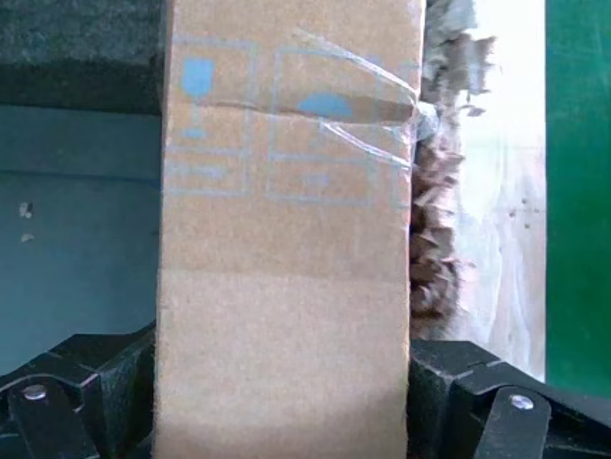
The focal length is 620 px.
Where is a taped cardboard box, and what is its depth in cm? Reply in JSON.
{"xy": [296, 14], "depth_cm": 12.5}
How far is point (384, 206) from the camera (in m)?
0.126
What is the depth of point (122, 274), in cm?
37.2
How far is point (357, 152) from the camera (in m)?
0.126
